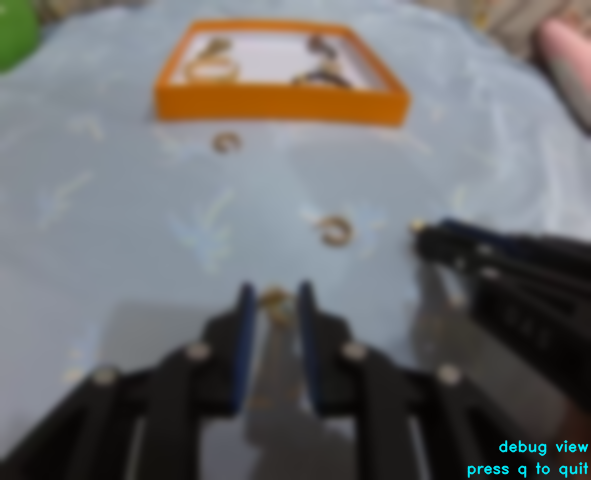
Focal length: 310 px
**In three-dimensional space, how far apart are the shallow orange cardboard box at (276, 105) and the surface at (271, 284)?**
About 14.5 cm.

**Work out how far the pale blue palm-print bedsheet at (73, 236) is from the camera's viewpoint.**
About 14.4 cm.

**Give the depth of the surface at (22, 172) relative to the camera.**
About 16.6 cm.

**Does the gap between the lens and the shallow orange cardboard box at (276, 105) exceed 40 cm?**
No.

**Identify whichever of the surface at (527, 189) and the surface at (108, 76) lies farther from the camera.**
The surface at (108, 76).

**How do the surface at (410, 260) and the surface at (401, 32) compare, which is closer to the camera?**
The surface at (410, 260).

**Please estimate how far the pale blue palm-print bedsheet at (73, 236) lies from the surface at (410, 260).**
About 19.0 cm.

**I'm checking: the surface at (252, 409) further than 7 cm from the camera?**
Yes.

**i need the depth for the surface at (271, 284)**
About 14.7 cm.

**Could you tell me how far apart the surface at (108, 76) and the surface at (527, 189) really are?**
About 44.2 cm.

